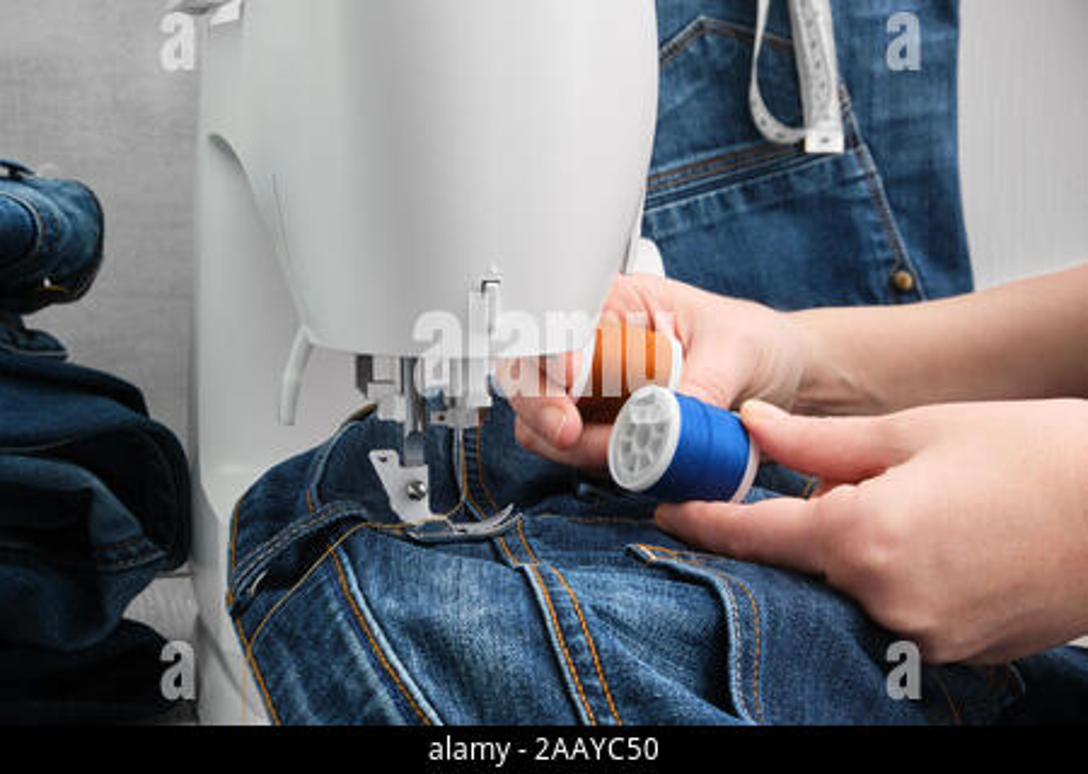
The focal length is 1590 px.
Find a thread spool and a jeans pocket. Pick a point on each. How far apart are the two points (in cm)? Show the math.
Thread spool: at (680, 451), depth ≈ 48.8 cm
Jeans pocket: at (765, 187), depth ≈ 79.6 cm
Difference in the image plane ≈ 13.8 cm
Depth difference = 79.6 − 48.8 = 30.8 cm
Distance = √(difference in the image plane² + depth difference²) = √(13.8² + 30.8²) = 33.8 cm
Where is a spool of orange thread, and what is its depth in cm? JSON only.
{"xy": [624, 368], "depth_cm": 57.0}
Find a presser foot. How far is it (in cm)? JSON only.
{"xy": [419, 506], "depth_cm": 53.3}
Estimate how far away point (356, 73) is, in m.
0.45
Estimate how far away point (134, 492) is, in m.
0.59
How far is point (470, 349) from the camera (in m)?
0.46
